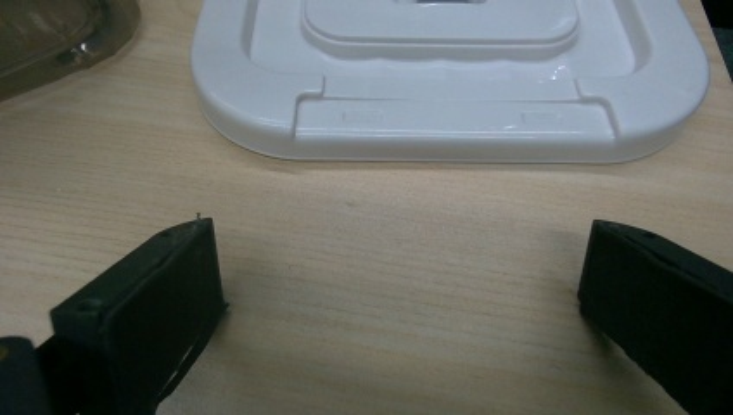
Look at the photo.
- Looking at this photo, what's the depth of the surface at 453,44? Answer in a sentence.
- The camera sees the surface at 453,44 at a depth of 12.3 cm.
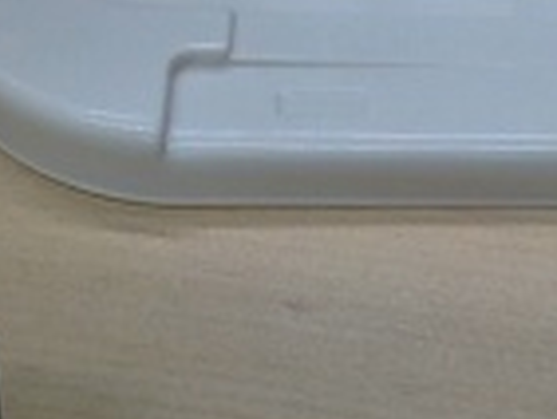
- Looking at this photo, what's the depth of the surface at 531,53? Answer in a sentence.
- The camera sees the surface at 531,53 at a depth of 11.6 cm.
